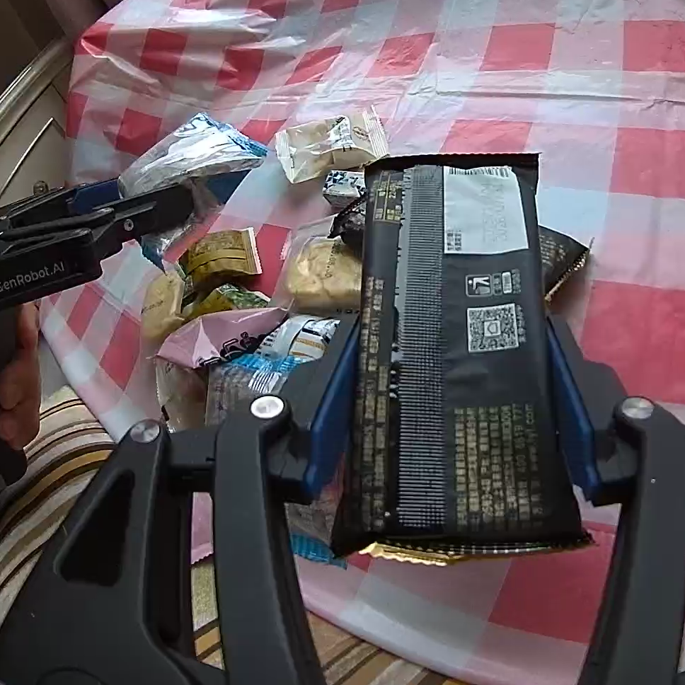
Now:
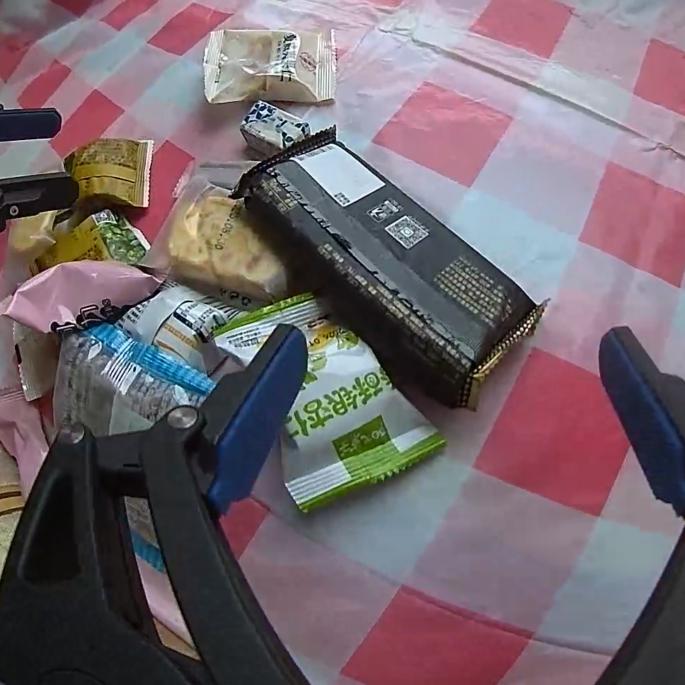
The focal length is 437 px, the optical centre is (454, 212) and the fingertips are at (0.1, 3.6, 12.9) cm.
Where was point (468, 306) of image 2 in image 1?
[526, 258]
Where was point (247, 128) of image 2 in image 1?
[328, 192]
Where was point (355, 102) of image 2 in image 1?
[406, 151]
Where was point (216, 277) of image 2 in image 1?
[330, 298]
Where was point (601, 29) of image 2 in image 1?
[581, 31]
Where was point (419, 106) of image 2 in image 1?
[457, 138]
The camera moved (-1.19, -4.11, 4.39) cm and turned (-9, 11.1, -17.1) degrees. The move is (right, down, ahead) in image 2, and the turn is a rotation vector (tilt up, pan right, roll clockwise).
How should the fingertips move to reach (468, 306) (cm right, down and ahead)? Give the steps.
Same point in image 1: (526, 258)
Lens distortion: small
With the camera's turn undone = (526, 258) rotated by (9, -11.1, 17.1) degrees = (435, 196)
Parallax in y = 196 − 306 = -110 px
Pixels from centre = 196 − 212 = -16 px
Depth = (focal length × move down − pixels from centre × move ahead) ÷ parallax = (437 × (-4.11) − (-16) × 4.39) ÷ (-110) = (-1796.07 − (-70.24)) ÷ (-110) = -1725.83 ÷ (-110) = 15.7 cm
Right of the camera = (x − centre x) × depth ÷ focal length = (468 − 454) × 15.7 ÷ 437 = 0.5 cm
Down from the camera = (y − centre y) × depth ÷ focal length = (306 − 212) × 15.7 ÷ 437 = 3.4 cm
From the fingertips = (right, down, depth) − fingertips = (0.5, 3.4, 15.7) − (0.1, 3.6, 12.9) = (0.4, -0.2, 2.8) cm
Between the fingers? no
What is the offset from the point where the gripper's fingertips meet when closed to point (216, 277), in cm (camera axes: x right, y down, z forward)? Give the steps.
Same point in image 1: (330, 298)
Lens distortion: large, but it has little effect on this depth
With the camera's turn undone = (330, 298) rotated by (9, -11.1, 17.1) degrees = (224, 177)
Parallax in y = 177 − 277 = -100 px
Pixels from centre = 177 − 212 = -35 px
Depth = (focal length × move down − pixels from centre × move ahead) ÷ parallax = (437 × (-4.11) − (-35) × 4.39) ÷ (-100) = (-1796.07 − (-153.65)) ÷ (-100) = -1642.42 ÷ (-100) = 16.4 cm
Right of the camera ≈ -10.1 cm
Down from the camera ≈ 2.7 cm
From the fingertips = (right, down, depth) − fingertips = (-10.1, 2.7, 16.4) − (0.1, 3.6, 12.9) = (-10.2, -0.9, 3.5) cm
Between the fingers? no
